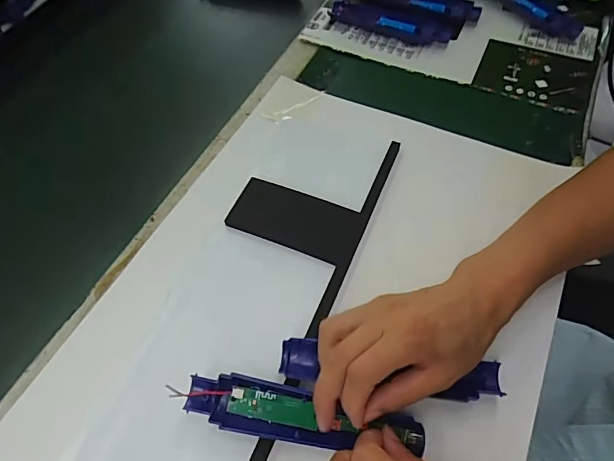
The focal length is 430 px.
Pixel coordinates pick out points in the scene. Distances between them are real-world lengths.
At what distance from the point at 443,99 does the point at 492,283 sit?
29.3 cm

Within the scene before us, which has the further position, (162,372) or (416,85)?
(416,85)

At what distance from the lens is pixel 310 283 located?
0.39 meters

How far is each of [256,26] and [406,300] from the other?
0.57 meters

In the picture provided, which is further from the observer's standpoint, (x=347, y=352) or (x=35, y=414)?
(x=35, y=414)

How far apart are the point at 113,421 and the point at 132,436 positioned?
0.02 meters

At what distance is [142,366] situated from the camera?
349 mm

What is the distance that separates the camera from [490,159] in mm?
485

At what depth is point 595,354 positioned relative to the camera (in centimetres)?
49.8

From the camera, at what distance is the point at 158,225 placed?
0.43 meters

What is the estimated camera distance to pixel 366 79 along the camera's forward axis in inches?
21.54

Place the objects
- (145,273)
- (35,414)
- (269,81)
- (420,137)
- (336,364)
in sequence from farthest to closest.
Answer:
(269,81) → (420,137) → (145,273) → (35,414) → (336,364)

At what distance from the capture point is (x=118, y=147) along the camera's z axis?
0.76 m

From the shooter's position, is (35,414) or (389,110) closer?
(35,414)

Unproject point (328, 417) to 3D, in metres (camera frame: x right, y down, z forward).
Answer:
(0.014, 0.128, 0.291)

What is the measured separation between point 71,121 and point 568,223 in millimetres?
735

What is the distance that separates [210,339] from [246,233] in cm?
10.8

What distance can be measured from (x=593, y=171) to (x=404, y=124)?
7.88 inches

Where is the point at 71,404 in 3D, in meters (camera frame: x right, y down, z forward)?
(-0.182, 0.134, 0.327)

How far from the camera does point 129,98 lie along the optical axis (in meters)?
0.73

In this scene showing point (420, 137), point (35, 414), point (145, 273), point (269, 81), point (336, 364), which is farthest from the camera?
point (269, 81)

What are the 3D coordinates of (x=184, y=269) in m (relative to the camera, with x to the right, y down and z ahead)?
(-0.116, 0.037, 0.403)

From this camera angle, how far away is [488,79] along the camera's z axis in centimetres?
54.3
